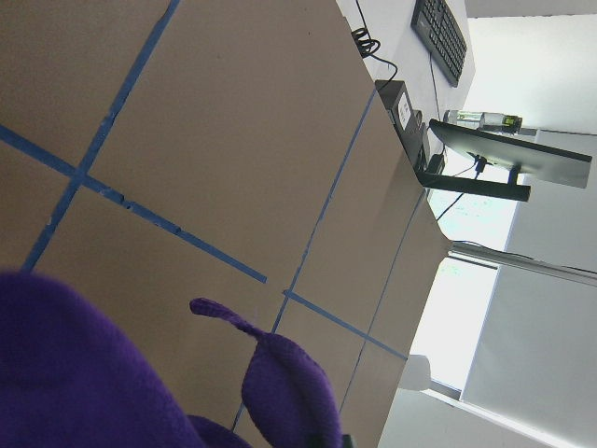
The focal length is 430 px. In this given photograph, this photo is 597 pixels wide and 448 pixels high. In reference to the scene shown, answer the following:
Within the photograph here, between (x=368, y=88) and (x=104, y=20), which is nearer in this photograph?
(x=104, y=20)

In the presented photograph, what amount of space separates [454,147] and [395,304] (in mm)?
430

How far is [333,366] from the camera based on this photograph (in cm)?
90.0

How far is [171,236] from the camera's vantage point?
0.469 metres

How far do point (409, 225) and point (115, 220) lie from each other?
2.707 feet

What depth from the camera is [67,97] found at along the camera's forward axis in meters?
0.350

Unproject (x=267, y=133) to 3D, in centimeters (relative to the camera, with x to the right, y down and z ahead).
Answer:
(-4.1, -12.2, 56.4)

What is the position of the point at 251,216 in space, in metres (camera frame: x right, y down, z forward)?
(-0.063, -0.014, 0.575)

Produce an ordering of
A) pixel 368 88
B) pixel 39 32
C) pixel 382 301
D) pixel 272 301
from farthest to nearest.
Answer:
pixel 382 301 → pixel 368 88 → pixel 272 301 → pixel 39 32

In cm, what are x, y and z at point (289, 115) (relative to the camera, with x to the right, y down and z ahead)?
(-1.3, -15.3, 59.5)

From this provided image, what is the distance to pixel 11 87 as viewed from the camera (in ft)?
1.035

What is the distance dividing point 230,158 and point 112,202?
16.0 centimetres

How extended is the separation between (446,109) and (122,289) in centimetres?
127.8

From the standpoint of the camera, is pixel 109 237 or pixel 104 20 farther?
pixel 109 237

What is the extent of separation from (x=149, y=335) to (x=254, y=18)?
37.7 centimetres

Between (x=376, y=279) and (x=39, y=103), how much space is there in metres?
0.790

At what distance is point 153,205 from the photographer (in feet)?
1.451

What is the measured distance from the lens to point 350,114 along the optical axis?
2.392ft

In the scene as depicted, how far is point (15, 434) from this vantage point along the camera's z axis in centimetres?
18.5

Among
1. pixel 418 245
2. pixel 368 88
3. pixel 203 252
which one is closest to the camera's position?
pixel 203 252

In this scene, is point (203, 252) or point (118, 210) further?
point (203, 252)

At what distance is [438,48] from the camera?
1.223 m

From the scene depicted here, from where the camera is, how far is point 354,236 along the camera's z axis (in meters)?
0.846
